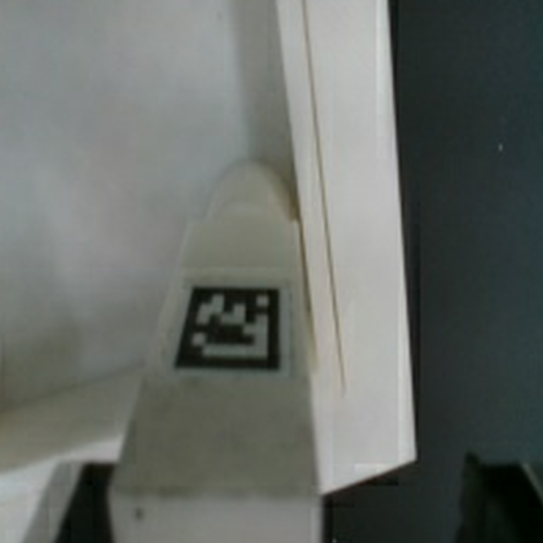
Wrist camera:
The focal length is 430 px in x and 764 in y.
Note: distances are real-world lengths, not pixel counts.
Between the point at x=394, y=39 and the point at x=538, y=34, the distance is 1.8 inches.
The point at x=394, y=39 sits 5.5 inches from the camera.
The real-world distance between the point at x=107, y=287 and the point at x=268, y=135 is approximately 2.7 inches.
